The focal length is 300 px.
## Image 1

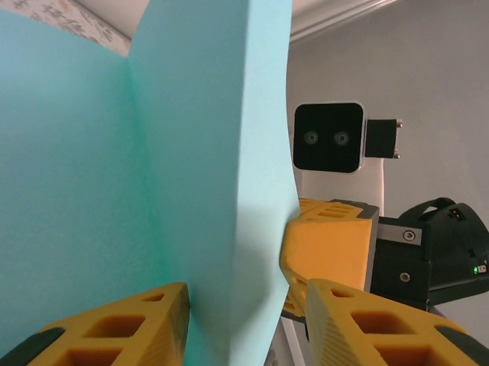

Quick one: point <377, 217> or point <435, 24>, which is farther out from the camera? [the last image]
point <435, 24>
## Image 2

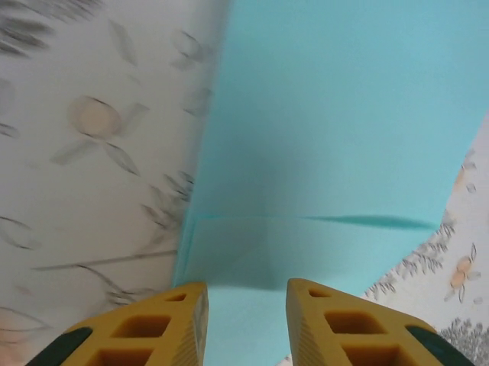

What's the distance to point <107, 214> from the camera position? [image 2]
Roughly 79 millimetres.
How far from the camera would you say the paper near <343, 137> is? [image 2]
Looks like 98 millimetres.
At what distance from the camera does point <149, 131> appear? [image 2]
Maybe 77 millimetres.
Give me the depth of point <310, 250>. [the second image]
Somewhere near 106 millimetres.
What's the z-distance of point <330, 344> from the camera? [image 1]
Approximately 70 millimetres.
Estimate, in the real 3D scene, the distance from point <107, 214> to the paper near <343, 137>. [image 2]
75 millimetres
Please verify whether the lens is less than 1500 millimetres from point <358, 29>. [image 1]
Yes
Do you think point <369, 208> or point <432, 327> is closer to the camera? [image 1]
Point <432, 327>, by the look of it.
